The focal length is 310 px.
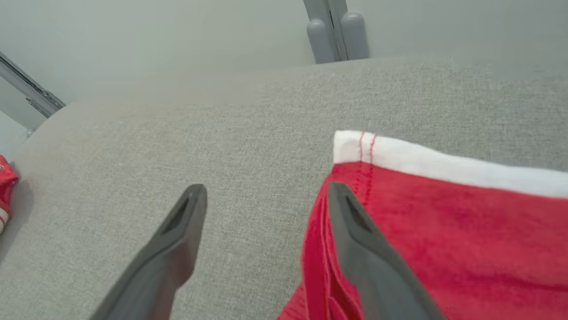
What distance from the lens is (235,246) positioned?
207 mm

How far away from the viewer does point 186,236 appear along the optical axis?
0.083 metres

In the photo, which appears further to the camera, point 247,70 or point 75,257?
point 247,70

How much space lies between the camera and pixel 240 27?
25.23 inches

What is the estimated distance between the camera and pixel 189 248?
0.273 ft

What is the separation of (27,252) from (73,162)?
11.7 centimetres

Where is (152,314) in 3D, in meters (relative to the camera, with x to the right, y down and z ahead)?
(-0.029, 0.034, 0.064)

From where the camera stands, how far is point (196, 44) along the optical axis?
2.320 ft

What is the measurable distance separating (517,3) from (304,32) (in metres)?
0.340

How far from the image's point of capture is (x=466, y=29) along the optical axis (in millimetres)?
546

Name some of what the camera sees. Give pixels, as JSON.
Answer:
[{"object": "red shorts", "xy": [479, 257]}]

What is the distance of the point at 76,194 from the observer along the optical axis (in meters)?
0.313

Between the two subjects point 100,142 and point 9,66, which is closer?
point 100,142

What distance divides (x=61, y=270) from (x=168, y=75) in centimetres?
66.0

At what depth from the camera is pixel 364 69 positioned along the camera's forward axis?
0.298 m

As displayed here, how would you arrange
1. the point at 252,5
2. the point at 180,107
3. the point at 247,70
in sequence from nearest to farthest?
the point at 180,107 → the point at 252,5 → the point at 247,70

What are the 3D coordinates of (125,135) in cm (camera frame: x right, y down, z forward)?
(-18.9, -2.9, 35.1)

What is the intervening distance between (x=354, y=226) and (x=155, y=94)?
0.385 m
